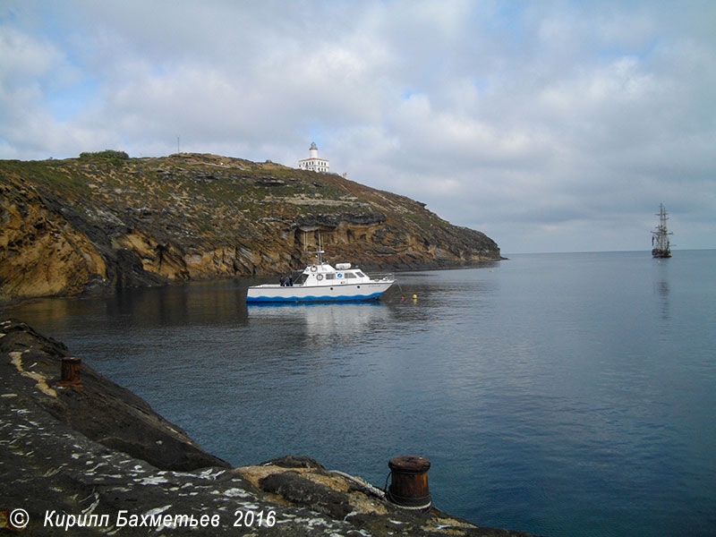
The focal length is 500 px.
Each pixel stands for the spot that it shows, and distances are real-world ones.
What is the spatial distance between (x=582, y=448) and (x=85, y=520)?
486 inches

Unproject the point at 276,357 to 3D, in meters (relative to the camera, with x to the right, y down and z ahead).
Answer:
(-4.30, 4.67, 26.20)

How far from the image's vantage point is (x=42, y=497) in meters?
6.30

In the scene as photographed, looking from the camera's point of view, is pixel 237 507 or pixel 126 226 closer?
pixel 237 507

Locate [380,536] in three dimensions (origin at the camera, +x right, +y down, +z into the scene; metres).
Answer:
(0.28, 3.24, 6.04)

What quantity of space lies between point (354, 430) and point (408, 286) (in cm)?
5471

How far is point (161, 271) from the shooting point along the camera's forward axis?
7838cm

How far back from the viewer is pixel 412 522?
22.2 ft

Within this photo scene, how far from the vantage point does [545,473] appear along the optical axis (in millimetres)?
12258

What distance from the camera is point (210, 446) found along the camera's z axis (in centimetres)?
1423

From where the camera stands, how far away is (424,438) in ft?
48.2

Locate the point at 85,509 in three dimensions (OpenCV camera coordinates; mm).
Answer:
(-3355, 2969, 6145)

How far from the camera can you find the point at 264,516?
6.22 m

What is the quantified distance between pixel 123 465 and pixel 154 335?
2663cm

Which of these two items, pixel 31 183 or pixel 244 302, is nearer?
pixel 244 302

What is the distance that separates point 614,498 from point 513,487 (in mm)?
2142

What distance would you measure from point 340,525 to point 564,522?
6.40m

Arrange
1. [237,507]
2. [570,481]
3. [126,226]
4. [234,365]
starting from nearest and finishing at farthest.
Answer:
[237,507] → [570,481] → [234,365] → [126,226]

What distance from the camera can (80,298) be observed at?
53406mm

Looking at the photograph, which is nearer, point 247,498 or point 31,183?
point 247,498

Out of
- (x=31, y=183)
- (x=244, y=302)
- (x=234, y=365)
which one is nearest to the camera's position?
(x=234, y=365)

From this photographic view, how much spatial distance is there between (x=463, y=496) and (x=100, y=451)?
25.0 feet

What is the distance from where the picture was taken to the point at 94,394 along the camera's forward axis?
12586 millimetres
